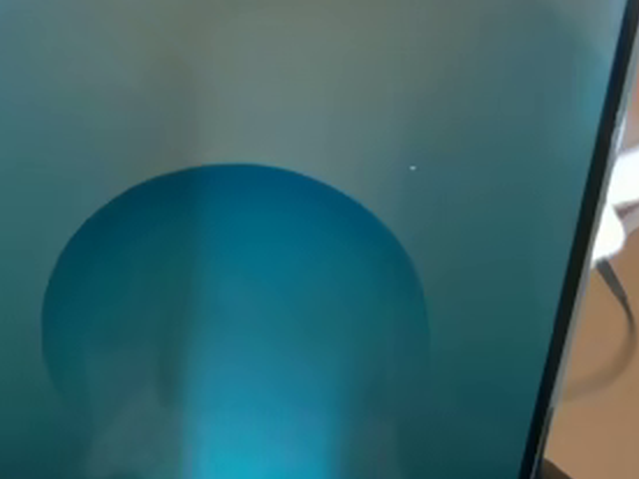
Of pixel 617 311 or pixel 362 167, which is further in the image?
pixel 617 311

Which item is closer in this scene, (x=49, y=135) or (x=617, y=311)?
(x=49, y=135)

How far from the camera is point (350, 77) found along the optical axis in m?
0.068

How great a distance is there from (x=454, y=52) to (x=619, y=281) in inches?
37.47

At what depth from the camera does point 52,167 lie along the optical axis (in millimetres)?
69

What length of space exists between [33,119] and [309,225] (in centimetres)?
2.8

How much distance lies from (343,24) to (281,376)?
0.037m

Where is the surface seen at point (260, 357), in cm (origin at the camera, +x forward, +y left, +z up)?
(7.9, 0.6, -1.2)

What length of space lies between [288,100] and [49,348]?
3.6cm

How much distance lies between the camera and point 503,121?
0.071 metres

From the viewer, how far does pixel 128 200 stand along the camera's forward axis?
0.232ft

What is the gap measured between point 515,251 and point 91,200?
0.042 meters

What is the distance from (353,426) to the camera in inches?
3.30

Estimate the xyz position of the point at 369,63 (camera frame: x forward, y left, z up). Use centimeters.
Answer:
(6.8, -0.4, 1.6)

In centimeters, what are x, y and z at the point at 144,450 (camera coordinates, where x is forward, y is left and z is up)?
(8.2, 2.0, -2.3)

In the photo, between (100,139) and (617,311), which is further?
(617,311)

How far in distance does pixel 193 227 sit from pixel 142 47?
1.8 centimetres

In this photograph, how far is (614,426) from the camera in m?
0.925

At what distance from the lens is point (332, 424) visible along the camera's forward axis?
0.274ft

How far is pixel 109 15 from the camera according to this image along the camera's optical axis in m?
0.064

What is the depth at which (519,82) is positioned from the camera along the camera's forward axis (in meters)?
0.070
